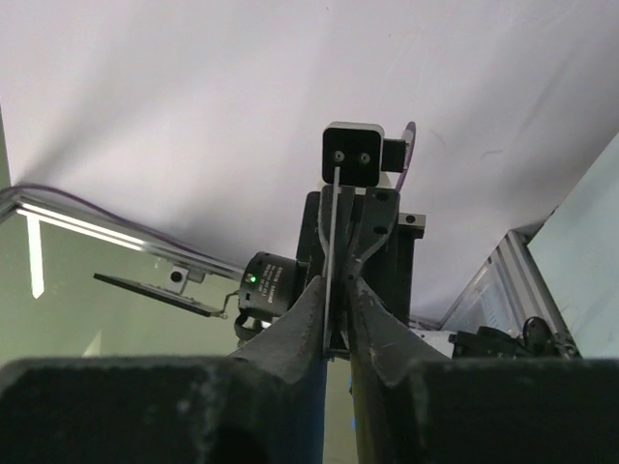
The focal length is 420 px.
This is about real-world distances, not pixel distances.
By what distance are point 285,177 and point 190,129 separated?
0.593ft

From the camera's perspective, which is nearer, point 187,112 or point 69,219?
point 187,112

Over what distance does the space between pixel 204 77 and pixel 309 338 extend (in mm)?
656

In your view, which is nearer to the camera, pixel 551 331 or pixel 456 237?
pixel 551 331

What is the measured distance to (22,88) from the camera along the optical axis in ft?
2.369

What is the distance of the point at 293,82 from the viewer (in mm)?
653

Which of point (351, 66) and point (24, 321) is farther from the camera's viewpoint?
point (24, 321)

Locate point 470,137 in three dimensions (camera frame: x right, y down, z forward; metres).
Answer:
(0.266, -0.155, 0.667)

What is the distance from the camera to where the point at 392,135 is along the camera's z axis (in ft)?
2.243

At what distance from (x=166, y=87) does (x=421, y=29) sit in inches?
15.95

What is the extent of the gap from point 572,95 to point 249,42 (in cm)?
49.4

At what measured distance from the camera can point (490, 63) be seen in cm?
59.5

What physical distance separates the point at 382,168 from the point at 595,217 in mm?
443

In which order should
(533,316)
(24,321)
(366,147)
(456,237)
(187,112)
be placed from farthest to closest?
(24,321) > (456,237) > (187,112) > (533,316) > (366,147)

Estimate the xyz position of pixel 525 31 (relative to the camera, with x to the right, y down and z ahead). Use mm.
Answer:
(305, -283, 563)

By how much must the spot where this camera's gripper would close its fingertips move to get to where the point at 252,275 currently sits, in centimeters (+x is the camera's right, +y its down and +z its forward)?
(-5.5, 1.7, 18.9)

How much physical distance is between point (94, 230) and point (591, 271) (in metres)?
0.863

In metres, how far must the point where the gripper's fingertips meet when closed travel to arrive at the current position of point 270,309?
0.188

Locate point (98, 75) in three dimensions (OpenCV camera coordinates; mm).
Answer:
(-337, -250, 688)

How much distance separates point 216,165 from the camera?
760 millimetres

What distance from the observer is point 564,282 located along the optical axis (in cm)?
57.7

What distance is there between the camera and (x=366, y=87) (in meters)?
0.642

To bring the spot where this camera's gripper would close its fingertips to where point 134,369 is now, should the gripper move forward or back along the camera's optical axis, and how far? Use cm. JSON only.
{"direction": "back", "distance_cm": 11.4}

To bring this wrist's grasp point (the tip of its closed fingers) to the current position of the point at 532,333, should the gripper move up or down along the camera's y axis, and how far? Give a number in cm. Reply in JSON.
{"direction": "down", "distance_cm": 12.7}

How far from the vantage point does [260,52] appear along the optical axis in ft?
2.072

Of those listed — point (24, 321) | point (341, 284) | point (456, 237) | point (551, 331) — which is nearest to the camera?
point (341, 284)

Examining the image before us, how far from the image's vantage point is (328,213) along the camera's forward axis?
0.830 ft
